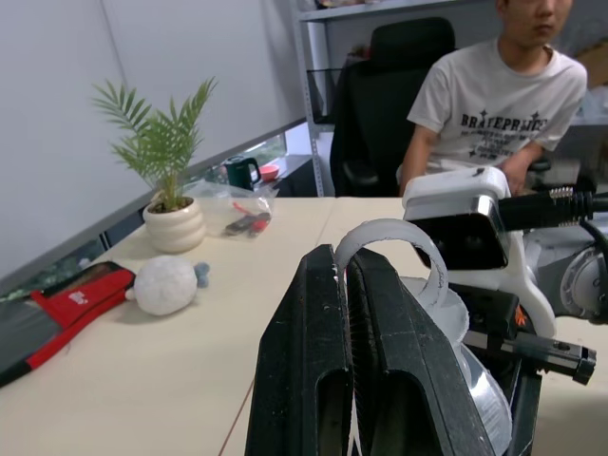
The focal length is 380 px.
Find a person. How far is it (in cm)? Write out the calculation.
Position in the image: (503, 94)
Edge pixels: (417, 97), (583, 97)
Apparent span = 583 - 417 = 166 px
Real span ≈ 45.9 cm
Distance from the camera = focal length × real span / apparent span = 380 × 45.9 / 166 = 105.1 cm
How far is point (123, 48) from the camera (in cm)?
91.5
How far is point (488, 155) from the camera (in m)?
1.148
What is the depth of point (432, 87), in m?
1.101
